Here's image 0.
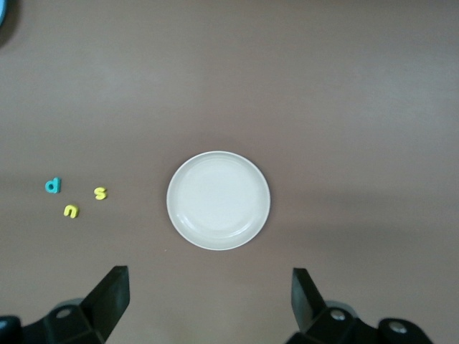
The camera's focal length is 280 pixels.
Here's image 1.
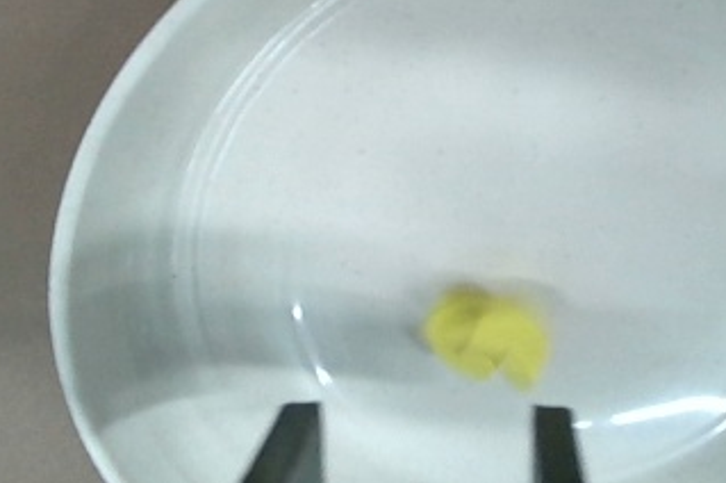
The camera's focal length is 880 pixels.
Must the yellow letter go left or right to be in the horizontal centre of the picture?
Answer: Left.
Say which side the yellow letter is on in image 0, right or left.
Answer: Left.
